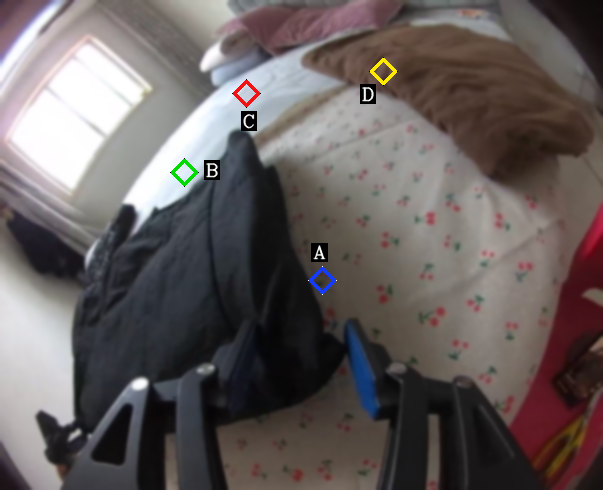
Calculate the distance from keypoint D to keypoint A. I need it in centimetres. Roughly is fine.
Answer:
25
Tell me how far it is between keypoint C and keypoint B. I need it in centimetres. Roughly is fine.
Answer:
39
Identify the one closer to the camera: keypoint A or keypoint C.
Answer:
keypoint A
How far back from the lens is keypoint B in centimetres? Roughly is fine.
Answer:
49
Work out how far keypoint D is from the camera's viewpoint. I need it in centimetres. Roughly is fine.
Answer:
19
